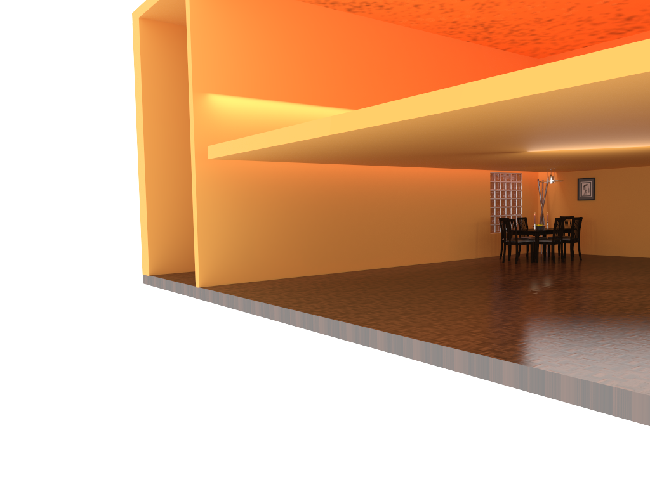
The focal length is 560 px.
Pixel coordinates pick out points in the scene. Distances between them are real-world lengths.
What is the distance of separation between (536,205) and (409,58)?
4.63 meters

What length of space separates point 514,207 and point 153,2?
795 centimetres

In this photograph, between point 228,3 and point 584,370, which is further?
point 228,3

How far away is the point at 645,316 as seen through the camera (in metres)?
5.10

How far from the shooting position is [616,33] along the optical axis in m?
10.5

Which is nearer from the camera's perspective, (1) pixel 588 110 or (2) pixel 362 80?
(1) pixel 588 110

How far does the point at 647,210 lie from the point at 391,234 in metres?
4.95

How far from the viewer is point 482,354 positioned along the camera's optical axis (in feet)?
12.9

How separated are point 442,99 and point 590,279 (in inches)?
188

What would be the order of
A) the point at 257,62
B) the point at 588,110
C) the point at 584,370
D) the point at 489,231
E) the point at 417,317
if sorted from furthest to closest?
the point at 489,231 → the point at 257,62 → the point at 417,317 → the point at 588,110 → the point at 584,370

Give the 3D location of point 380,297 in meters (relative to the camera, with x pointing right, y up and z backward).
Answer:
(0.64, -0.63, -6.51)

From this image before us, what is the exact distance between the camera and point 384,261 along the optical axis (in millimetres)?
9737

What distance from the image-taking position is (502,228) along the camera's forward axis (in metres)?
10.8

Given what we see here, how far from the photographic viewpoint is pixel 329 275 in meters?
8.81

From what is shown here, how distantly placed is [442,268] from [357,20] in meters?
4.32

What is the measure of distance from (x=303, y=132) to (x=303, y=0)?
395 cm

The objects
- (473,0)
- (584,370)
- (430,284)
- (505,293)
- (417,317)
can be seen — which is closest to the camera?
(584,370)

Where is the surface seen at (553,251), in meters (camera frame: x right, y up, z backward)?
(4.03, -0.14, -9.93)

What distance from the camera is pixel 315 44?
8720mm

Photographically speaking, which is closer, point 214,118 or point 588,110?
point 588,110

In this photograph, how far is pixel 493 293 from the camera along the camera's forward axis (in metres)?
6.61

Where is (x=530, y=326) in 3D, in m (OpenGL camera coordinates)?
(1.75, -0.71, -4.78)

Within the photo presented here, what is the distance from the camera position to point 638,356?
3.79 meters
